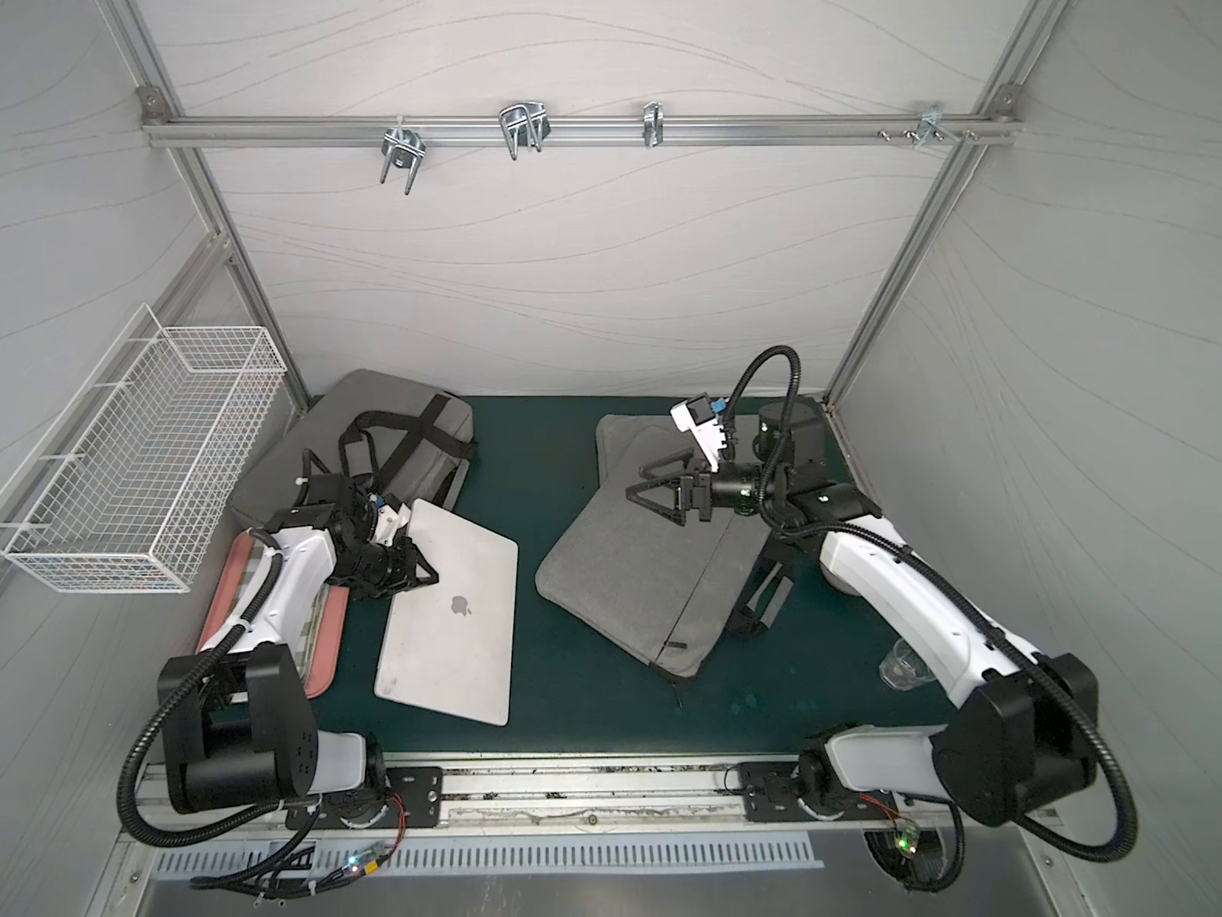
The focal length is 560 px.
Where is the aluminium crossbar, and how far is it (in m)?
(156, 129), 0.778 m
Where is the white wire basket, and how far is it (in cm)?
(136, 480), 70.5 cm
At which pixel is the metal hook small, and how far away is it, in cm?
(654, 127), 79.8 cm
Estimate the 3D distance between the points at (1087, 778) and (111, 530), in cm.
97.1
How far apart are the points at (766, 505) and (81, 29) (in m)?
1.035
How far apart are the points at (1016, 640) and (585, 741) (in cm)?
55.0
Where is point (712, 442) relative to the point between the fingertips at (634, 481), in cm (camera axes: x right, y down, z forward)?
8.6, -5.1, -5.8
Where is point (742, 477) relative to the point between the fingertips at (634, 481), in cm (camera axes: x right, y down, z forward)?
12.0, -0.9, -6.8
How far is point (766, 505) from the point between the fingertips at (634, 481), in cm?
17.4
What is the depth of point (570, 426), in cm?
116.0
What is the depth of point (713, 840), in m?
0.728
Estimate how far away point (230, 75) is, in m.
0.791
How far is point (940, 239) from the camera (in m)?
0.948
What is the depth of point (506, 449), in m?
1.137
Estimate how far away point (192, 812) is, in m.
0.424
